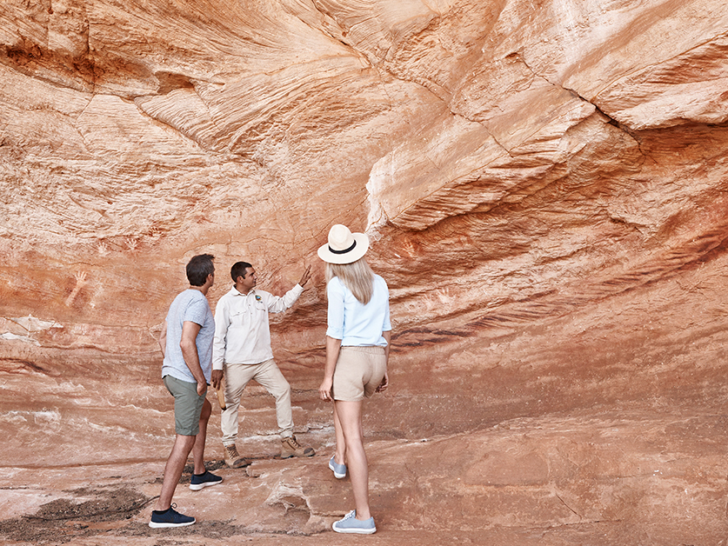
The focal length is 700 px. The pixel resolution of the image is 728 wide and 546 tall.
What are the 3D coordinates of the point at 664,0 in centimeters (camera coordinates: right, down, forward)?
(195, -178, 469)

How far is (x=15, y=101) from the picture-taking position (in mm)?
6152

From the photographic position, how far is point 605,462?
13.2ft

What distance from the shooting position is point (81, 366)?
6458 mm

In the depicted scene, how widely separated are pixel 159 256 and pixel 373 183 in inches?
90.0

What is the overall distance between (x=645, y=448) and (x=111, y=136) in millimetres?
5104

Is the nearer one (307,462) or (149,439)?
(307,462)

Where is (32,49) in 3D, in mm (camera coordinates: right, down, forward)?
(-2917, -1965, 5980)

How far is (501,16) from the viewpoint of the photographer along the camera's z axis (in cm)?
555

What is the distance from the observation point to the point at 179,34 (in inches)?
239

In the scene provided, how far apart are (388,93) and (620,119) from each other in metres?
2.25

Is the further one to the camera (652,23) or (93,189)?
(93,189)

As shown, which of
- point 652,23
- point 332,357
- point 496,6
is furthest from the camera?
point 496,6

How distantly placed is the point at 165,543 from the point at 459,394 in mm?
2847

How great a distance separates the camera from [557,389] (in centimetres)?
540

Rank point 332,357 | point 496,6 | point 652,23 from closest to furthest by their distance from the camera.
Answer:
1. point 332,357
2. point 652,23
3. point 496,6

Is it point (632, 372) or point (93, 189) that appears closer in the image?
point (632, 372)

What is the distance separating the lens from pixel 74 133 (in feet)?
20.8

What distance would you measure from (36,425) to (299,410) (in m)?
2.40

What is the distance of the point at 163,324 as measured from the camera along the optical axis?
650 centimetres

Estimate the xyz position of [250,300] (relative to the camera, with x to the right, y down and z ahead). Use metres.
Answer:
(-0.87, 0.21, 5.33)

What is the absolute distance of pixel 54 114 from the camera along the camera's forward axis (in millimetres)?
6270

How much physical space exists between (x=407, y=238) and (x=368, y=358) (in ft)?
7.03
